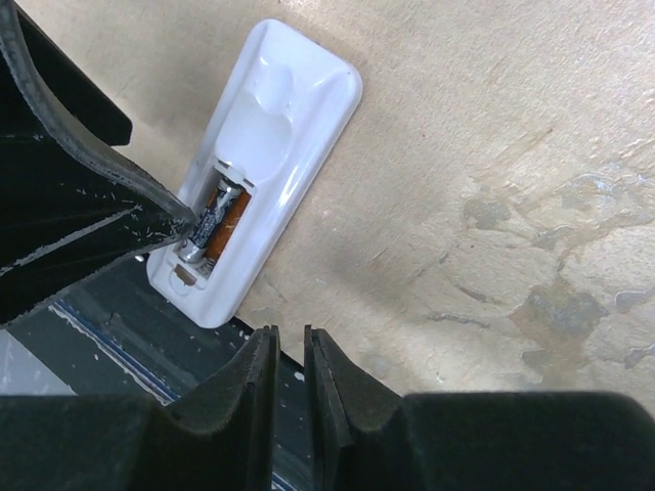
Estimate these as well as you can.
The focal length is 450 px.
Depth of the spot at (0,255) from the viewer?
10.7 cm
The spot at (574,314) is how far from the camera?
16.4 cm
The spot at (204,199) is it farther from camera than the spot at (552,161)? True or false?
True
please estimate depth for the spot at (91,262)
14.0 cm
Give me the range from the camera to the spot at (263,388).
9.4 cm
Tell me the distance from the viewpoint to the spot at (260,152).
17.0 cm
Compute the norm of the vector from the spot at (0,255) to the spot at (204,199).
9.1 cm
